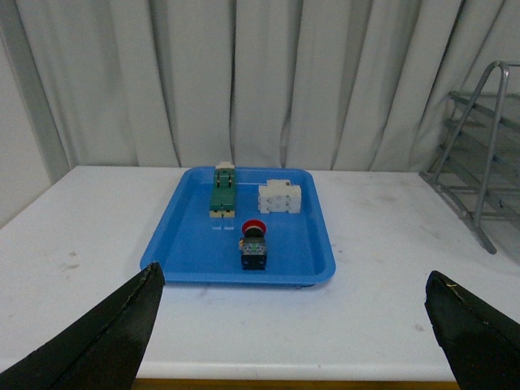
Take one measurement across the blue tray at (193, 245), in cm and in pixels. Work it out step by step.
Actual size ≈ 26.1 cm
Edge pixels: (160, 223), (325, 228)
Size in the image = sqrt((325 - 160)^2 + (228 - 223)^2) = 165 px
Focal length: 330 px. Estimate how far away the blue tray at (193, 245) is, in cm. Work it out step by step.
Distance = focal length * actual size / size in the image = 330 * 26.1 / 165 = 52.2 cm
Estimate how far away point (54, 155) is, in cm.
68.2
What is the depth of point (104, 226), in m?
0.557
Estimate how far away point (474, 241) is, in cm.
53.4
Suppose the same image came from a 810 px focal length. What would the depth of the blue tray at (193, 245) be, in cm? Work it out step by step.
Distance = focal length * actual size / size in the image = 810 * 26.1 / 165 = 128.1 cm
